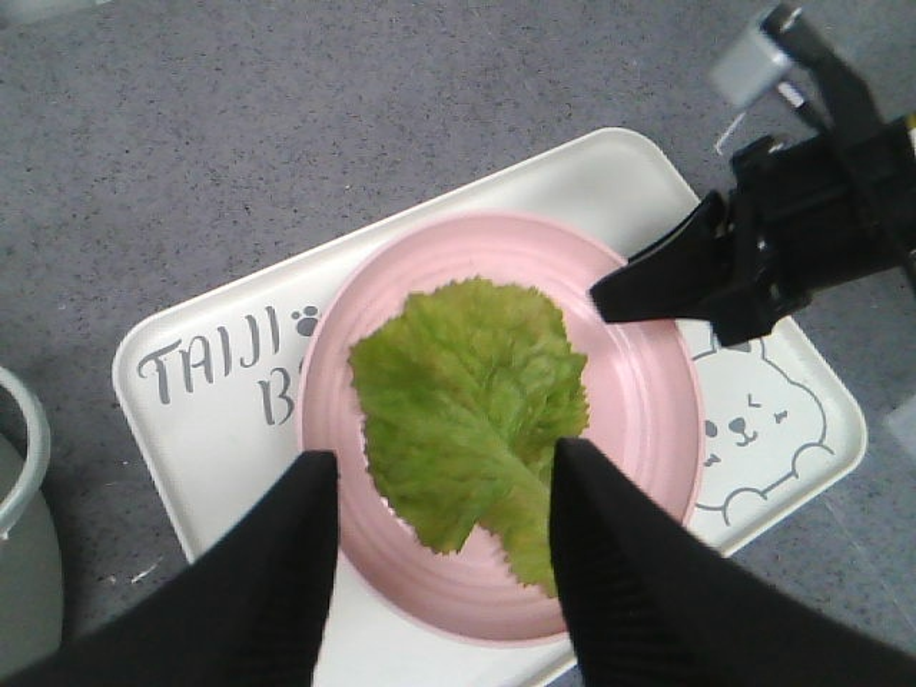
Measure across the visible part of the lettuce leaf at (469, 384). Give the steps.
Real size ≈ 13.4 cm
Endpoints: (438, 550), (489, 281)
Size in pixels = √((489 - 438)² + (550 - 281)²) = 274 px
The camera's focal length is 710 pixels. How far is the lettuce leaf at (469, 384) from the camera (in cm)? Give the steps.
Distance = focal length × real size / size in pixels = 710 × 13.4 / 274 = 34.7 cm
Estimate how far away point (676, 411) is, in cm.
36.8
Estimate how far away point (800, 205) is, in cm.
29.0
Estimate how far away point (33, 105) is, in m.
0.459
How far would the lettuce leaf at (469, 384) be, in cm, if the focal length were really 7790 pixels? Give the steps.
Distance = focal length × real size / size in pixels = 7790 × 13.4 / 274 = 381.0 cm
